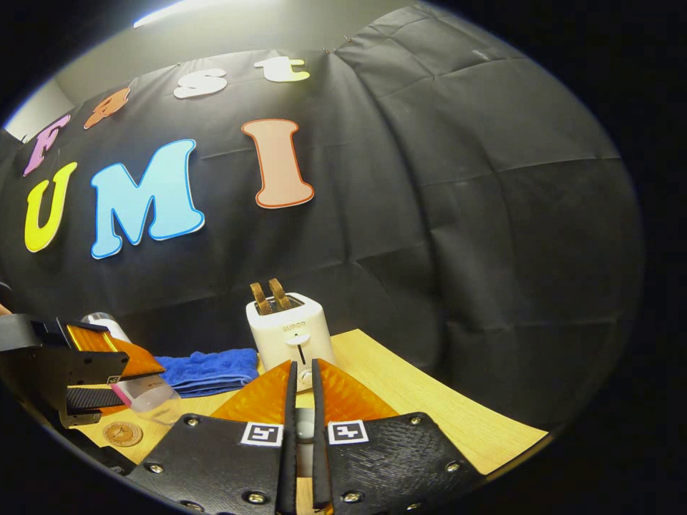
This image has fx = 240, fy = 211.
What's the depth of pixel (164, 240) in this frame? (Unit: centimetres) ~41.1 centimetres
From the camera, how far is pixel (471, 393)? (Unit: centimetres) ~39.9 centimetres
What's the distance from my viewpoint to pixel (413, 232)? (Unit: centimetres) ~57.3 centimetres
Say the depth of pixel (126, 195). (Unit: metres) ~0.364 metres
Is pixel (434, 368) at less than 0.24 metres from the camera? No
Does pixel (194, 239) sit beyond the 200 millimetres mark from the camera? Yes
